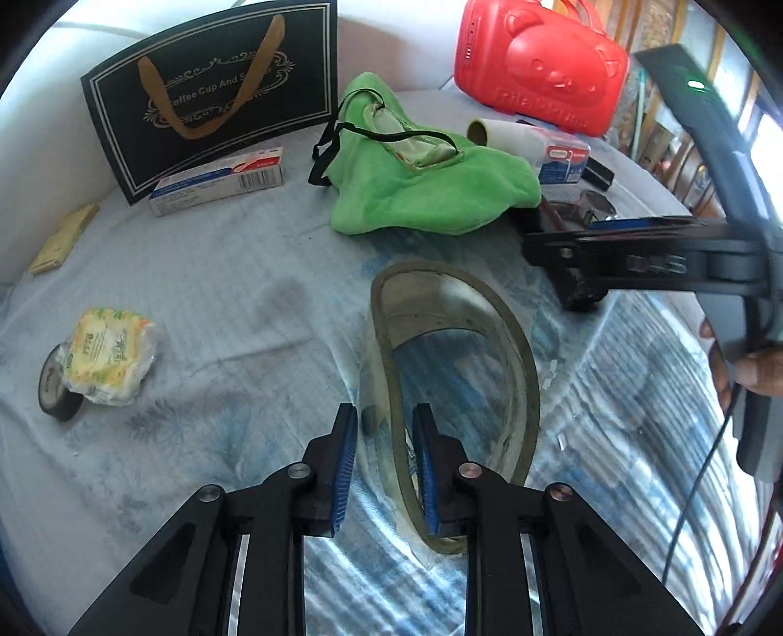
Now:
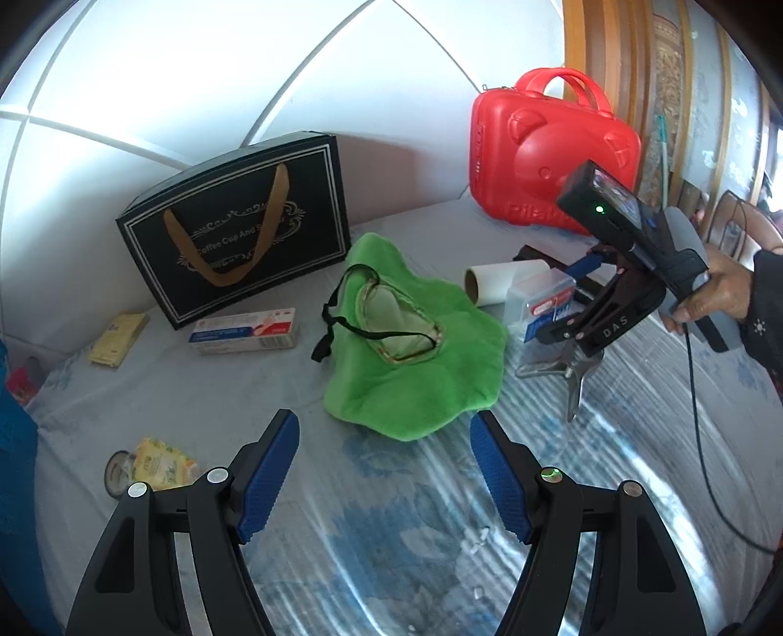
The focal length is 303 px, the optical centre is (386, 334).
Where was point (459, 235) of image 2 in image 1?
[447, 111]
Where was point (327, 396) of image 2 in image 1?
[335, 212]
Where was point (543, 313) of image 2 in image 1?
[558, 160]
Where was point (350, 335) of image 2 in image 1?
[361, 141]
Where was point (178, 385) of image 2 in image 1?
[133, 251]
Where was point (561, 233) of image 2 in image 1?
[546, 126]
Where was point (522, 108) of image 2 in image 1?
[519, 7]
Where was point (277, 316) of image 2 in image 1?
[262, 154]
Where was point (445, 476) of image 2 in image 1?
hidden
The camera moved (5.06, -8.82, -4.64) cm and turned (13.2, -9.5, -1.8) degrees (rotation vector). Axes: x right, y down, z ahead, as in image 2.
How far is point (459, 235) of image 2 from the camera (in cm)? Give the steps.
Same point in image 1: (447, 111)
Lens distortion: too large to triangulate
Estimated depth ≈ 45.3 cm
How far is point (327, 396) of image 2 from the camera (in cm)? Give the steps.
Same point in image 1: (335, 212)
Lens distortion: too large to triangulate
Estimated depth ≈ 25.5 cm
